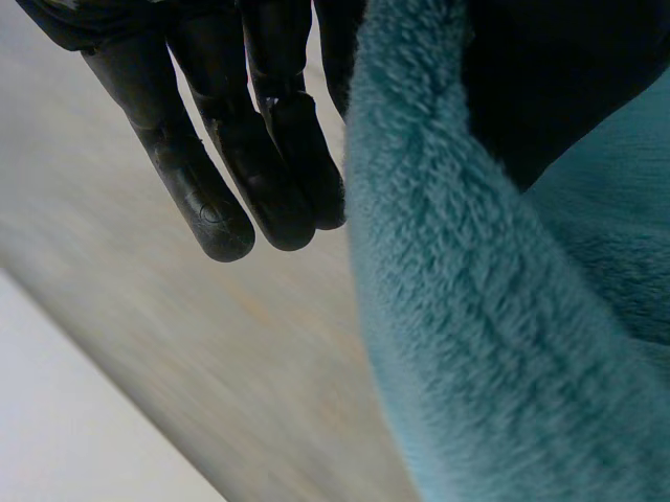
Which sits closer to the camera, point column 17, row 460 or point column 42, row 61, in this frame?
That's point column 17, row 460.
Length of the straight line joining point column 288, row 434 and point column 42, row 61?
Best guess: 27.1 inches.
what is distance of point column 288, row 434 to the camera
It's 21.9 inches away.
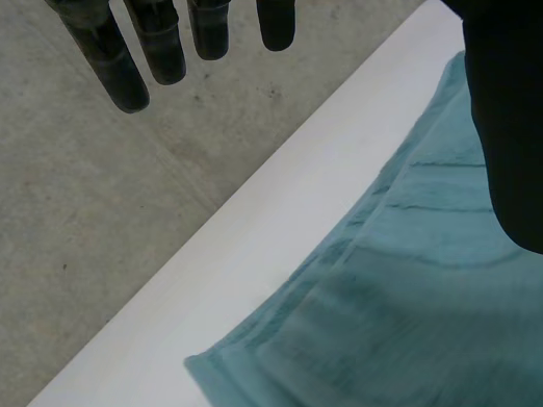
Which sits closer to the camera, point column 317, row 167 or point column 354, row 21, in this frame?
That's point column 317, row 167.
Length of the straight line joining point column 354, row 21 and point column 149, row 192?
Best guess: 19.6 inches.
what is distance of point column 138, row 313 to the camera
It's 21.7 inches away.
